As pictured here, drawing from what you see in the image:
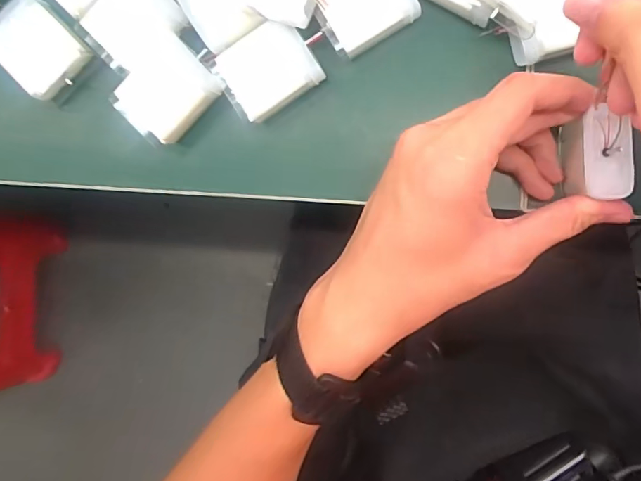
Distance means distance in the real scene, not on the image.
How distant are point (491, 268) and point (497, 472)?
18.5 centimetres

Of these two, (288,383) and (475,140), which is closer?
(475,140)

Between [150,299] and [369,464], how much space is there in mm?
1079

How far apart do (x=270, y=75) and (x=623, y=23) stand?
0.554 feet

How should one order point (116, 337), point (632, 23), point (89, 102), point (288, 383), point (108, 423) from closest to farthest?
point (632, 23), point (288, 383), point (89, 102), point (116, 337), point (108, 423)

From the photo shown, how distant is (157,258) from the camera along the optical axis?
1.34 meters

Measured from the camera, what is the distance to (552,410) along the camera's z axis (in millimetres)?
389

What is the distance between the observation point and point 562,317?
1.378 ft

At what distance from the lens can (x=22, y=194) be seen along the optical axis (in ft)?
3.00

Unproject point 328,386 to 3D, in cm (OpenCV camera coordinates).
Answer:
(0.5, 7.2, 25.4)

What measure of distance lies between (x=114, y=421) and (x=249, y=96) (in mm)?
1404

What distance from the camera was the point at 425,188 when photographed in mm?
199

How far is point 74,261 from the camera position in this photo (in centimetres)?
111.3

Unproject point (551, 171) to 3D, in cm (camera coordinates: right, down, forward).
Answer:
(12.0, -3.6, 24.4)

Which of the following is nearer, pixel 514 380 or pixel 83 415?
pixel 514 380

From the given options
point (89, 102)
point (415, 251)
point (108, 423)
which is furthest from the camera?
point (108, 423)

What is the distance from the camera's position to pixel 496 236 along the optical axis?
0.724 feet

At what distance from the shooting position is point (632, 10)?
0.16m

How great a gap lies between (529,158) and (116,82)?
9.05 inches

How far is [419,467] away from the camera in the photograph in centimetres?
36.8

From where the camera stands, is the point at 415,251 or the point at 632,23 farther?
the point at 415,251

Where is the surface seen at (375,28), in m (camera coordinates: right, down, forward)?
(0.030, -0.113, 0.252)

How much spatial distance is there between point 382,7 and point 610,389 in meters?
0.36
